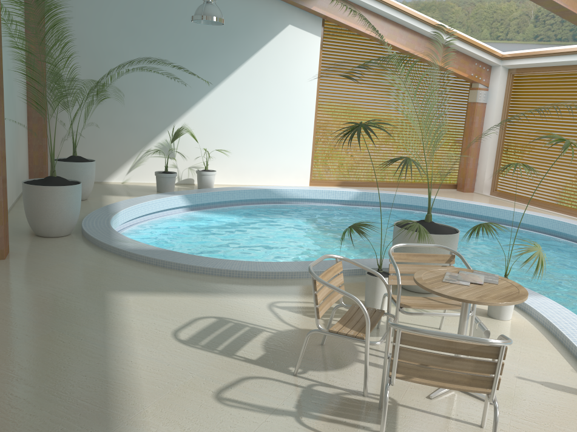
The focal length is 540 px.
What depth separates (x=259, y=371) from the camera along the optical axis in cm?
357

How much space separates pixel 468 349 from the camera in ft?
8.59

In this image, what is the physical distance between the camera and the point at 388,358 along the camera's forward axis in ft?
10.2

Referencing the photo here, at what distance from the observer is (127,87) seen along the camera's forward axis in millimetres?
10541

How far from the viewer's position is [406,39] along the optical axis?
11898 mm

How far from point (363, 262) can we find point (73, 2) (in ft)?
24.9

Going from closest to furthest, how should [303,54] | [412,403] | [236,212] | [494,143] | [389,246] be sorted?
[412,403] → [389,246] → [236,212] → [303,54] → [494,143]

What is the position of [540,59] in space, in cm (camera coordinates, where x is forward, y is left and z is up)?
(1134, -535, 332)

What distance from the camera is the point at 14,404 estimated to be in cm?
302

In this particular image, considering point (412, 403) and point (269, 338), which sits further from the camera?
point (269, 338)

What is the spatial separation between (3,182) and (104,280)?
5.01 feet

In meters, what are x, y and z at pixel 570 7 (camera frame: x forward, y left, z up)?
(7.16, -3.78, 2.79)

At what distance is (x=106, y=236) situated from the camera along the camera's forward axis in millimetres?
6409

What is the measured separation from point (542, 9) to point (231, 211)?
12.7m

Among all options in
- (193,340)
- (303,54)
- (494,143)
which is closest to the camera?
(193,340)

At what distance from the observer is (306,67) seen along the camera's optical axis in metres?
11.6

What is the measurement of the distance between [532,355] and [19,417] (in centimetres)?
353

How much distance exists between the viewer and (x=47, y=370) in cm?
341

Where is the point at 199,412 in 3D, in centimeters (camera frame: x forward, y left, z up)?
(306, 51, -112)

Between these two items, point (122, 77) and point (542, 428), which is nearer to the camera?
point (542, 428)

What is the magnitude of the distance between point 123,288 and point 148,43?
696 centimetres

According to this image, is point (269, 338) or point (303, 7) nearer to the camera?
point (269, 338)

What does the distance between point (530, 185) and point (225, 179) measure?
6.91 metres
